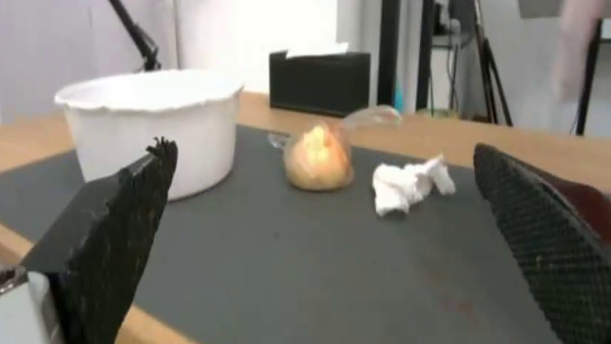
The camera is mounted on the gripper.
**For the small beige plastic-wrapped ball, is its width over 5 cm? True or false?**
True.

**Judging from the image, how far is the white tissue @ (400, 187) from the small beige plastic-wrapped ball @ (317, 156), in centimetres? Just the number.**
10.0

